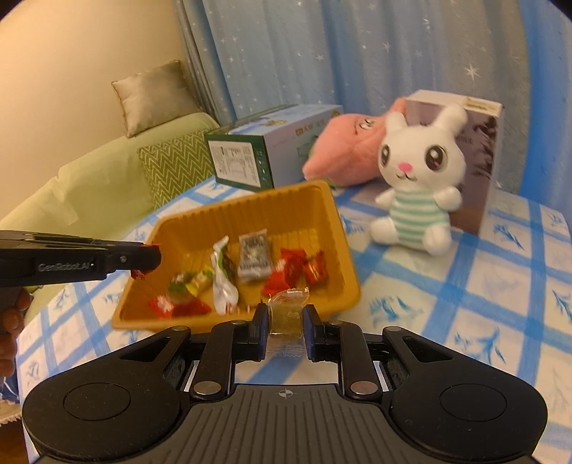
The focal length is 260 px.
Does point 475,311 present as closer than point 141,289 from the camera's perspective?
Yes

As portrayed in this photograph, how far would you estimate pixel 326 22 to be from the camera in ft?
1.807

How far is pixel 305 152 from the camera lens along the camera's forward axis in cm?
52.4

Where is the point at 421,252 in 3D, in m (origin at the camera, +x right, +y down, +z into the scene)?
(0.180, 0.007, 0.324)

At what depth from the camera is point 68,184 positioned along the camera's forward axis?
0.989 m

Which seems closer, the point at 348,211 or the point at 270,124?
the point at 348,211

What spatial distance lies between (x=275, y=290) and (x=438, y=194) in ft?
0.729

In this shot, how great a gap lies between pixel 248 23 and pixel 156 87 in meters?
0.694

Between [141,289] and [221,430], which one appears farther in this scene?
[141,289]

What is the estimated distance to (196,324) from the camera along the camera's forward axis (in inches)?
9.09

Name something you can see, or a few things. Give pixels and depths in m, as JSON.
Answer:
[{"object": "yellow tray", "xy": [343, 243], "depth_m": 0.268}, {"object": "yellowish candy", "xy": [286, 316], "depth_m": 0.131}]

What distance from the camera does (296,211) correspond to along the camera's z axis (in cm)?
38.3

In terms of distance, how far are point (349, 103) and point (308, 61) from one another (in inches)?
7.01

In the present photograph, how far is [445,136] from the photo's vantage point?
0.824ft

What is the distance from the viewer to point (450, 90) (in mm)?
382

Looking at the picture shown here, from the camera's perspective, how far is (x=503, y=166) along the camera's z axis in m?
0.379

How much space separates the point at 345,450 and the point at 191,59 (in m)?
1.788

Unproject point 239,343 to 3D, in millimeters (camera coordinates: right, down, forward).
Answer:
(-17, 34, 90)
